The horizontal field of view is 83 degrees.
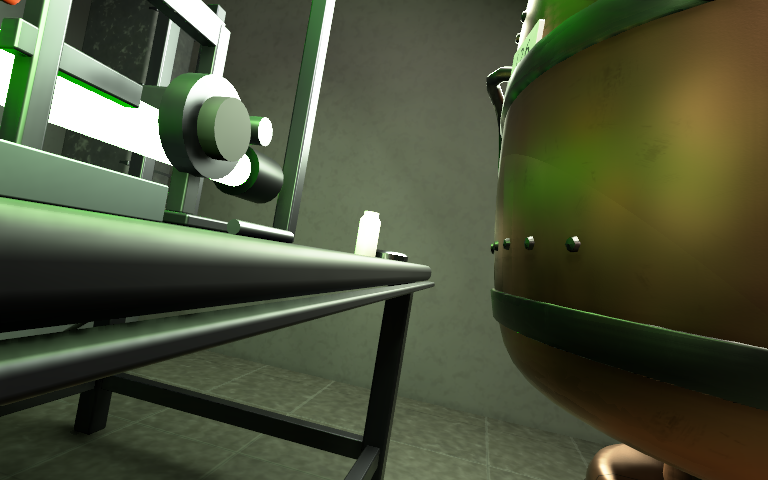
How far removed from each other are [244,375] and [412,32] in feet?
7.483

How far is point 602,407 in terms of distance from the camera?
18.8cm

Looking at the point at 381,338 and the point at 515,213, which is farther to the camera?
the point at 381,338

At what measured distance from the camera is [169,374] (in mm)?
2258

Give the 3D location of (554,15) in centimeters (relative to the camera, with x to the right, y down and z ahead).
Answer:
(9.0, -11.8, 22.7)

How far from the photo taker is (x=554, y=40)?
0.217 meters

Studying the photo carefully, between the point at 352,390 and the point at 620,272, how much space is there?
8.145 feet

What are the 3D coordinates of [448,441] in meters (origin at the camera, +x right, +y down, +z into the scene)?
(0.296, 0.924, 1.980)

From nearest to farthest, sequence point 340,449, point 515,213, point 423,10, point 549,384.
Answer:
point 549,384 < point 515,213 < point 340,449 < point 423,10

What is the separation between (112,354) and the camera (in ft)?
0.566

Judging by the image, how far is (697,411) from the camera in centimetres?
15.5

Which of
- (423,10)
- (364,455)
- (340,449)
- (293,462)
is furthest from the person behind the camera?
(423,10)

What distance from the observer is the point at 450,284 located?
8.232 ft

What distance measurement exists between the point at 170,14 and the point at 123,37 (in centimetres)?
134.4

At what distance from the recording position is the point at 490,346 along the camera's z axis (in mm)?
2435

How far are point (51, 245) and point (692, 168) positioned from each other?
23.4 centimetres

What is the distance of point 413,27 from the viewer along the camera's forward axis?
8.788 ft

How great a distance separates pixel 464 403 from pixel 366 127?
1.741 m

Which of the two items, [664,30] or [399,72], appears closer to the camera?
[664,30]

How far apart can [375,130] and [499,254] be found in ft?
8.230

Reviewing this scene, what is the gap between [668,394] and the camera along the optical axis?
0.161 m

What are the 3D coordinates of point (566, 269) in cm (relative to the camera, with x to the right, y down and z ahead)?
(8.3, 1.3, 19.7)
